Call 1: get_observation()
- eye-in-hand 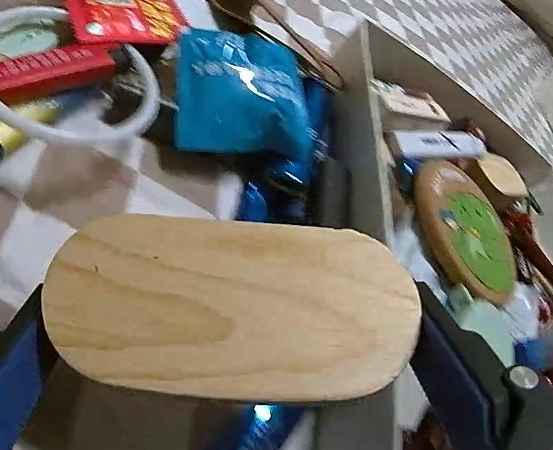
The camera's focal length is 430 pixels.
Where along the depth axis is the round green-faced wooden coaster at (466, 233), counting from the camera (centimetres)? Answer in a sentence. The depth is 22.3 cm.
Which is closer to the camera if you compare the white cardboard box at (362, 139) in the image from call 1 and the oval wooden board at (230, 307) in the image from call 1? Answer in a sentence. The oval wooden board is nearer the lens.
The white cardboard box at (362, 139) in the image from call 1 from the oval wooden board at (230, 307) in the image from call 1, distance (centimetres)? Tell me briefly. Somewhere around 14.7 cm.
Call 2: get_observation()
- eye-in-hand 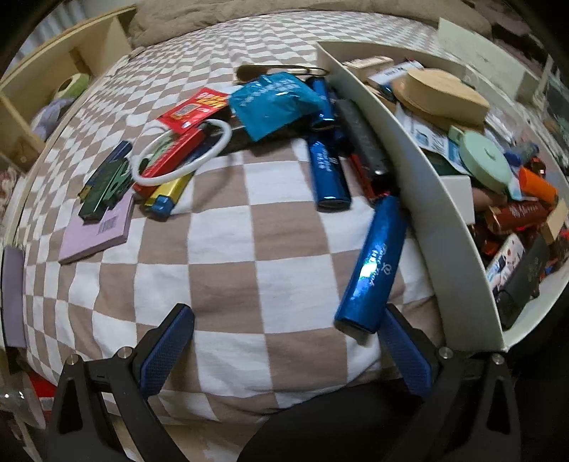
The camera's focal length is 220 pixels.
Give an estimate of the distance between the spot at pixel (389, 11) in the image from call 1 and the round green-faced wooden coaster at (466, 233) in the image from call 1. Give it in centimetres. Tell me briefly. Best guess: 32.5 cm.
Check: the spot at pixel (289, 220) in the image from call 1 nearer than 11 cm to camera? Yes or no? No
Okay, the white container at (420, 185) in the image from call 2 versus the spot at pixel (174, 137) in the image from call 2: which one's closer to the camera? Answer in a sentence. That's the white container at (420, 185) in the image from call 2.
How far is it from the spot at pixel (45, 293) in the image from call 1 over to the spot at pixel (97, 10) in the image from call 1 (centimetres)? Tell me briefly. Estimated: 14.2 cm.
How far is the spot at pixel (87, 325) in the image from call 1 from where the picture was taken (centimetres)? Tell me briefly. 8.0 cm, roughly.
